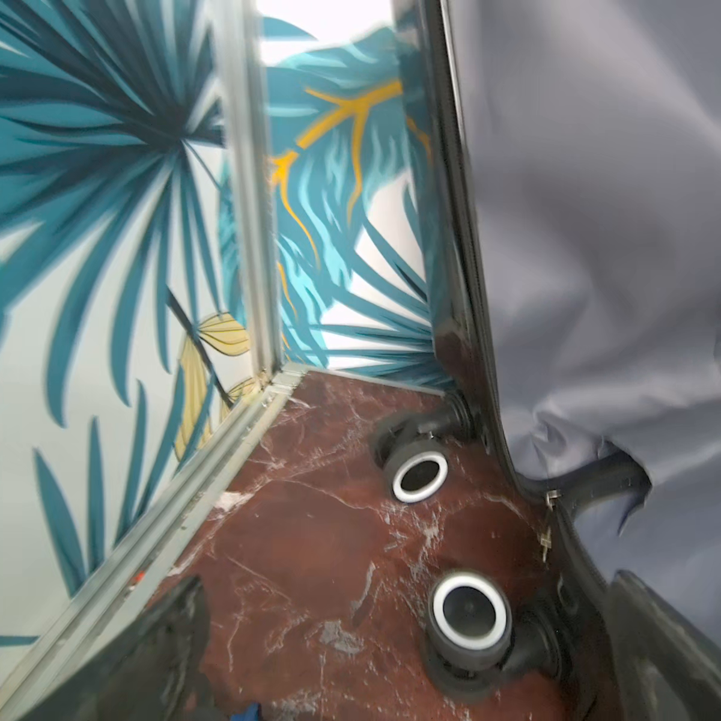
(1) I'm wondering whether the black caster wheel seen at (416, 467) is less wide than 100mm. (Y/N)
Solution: Y
